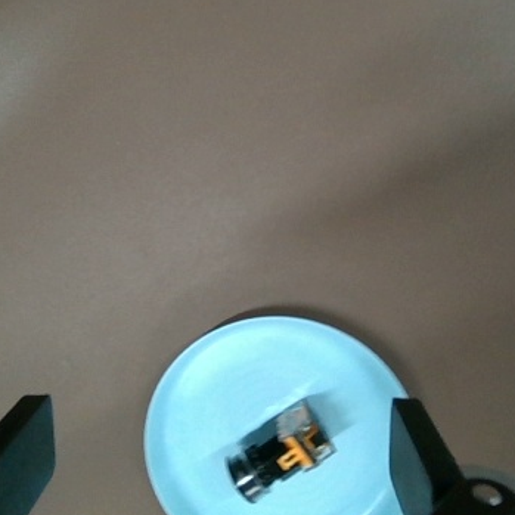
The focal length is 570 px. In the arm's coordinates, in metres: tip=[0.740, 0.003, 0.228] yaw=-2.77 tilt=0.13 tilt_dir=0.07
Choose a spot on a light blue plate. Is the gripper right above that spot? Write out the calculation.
Light blue plate: pixel (334, 512)
Spot straight below the gripper: (286, 288)
Gap right in the picture ≈ 0.030 m
Gap up in the picture ≈ -0.157 m
Picture right, in the arm's axes = (cos(yaw), sin(yaw)) = (cos(-2.77), sin(-2.77)) = (-0.932, -0.363)
Picture up, in the arm's axes = (-sin(yaw), cos(yaw)) = (0.363, -0.932)
Move = gap right * picture right + gap up * picture up = 0.030 * (-0.932, -0.363) + (-0.157) * (0.363, -0.932) = (-0.085, 0.135) m
Goal = tip + move = (0.740, 0.003) + (-0.085, 0.135) = (0.655, 0.138) m
Length of the move = sqrt((-0.085)^2 + 0.135^2) = 0.160 m
Lined up (within 0.02 m)? 0.160 >= 0.02, so no
